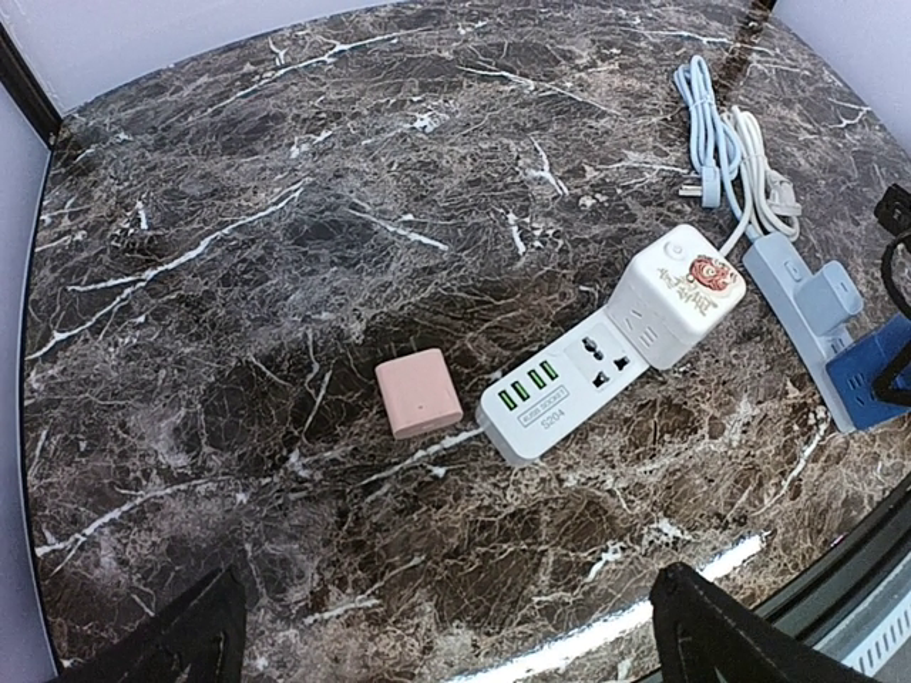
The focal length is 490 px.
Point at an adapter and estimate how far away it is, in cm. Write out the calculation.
Position in the image: (535, 406)
Edge pixels: (533, 356), (584, 421)
Size in pixels = √((584 − 533)² + (421 − 356)²) = 83 px
Real size ≈ 4.9 cm
Distance from the camera = focal length × real size / size in pixels = 490 × 4.9 / 83 = 28.9 cm
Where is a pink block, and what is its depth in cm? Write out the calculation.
Position in the image: (416, 383)
Edge pixels: (407, 355), (430, 430)
Size in pixels = √((430 − 407)² + (430 − 355)²) = 78 px
Real size ≈ 4.6 cm
Distance from the camera = focal length × real size / size in pixels = 490 × 4.6 / 78 = 28.9 cm
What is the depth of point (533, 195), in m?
0.373
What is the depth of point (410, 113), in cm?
41.0
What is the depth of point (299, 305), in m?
0.330
